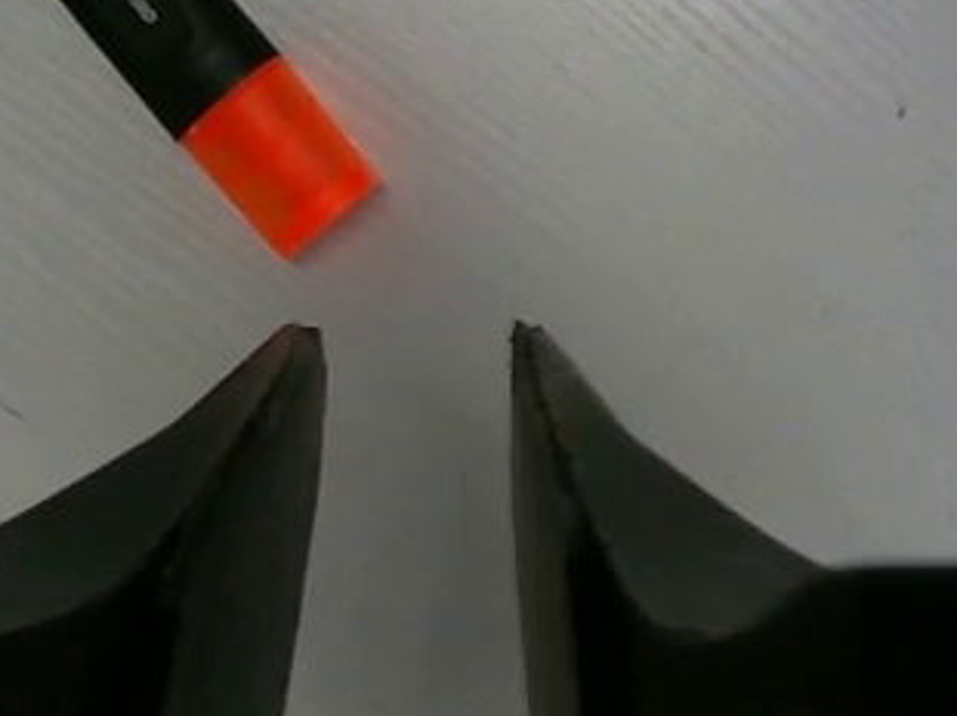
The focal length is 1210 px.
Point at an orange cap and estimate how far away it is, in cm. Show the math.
Pixel: (263, 140)
Opposite edges: (226, 93), (334, 221)
Apparent size = √((334 − 226)² + (221 − 93)²) = 167 px
Real size ≈ 3.2 cm
Depth = focal length × real size ÷ apparent size = 1210 × 3.2 ÷ 167 = 23.2 cm
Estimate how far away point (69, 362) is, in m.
0.262
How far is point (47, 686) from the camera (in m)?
0.054
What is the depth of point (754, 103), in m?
0.247
